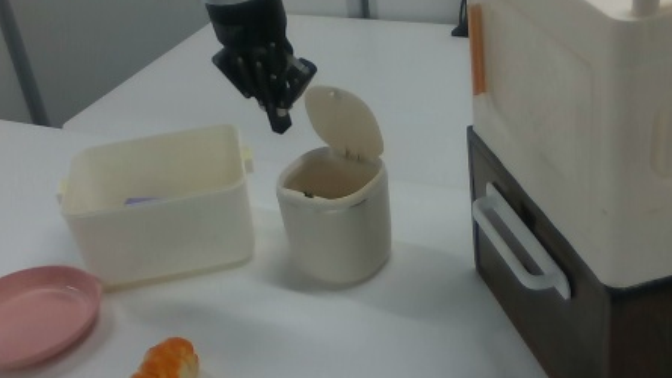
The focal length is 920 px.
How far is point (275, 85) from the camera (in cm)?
96.9
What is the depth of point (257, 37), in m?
0.904
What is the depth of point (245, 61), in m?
0.955
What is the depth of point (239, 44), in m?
0.910
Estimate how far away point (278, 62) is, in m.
0.933
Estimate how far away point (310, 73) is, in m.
0.938
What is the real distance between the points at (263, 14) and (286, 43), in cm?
4.7
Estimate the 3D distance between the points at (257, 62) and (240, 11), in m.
0.069
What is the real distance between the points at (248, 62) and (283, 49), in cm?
4.7
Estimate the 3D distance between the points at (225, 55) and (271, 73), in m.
0.068
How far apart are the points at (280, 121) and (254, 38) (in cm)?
12.6
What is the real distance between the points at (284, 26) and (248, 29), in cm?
4.3
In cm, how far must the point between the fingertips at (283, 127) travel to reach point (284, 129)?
1.4
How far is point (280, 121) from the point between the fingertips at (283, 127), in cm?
1.8
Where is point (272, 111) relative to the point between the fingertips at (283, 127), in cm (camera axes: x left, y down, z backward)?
1.0, -1.5, 3.0
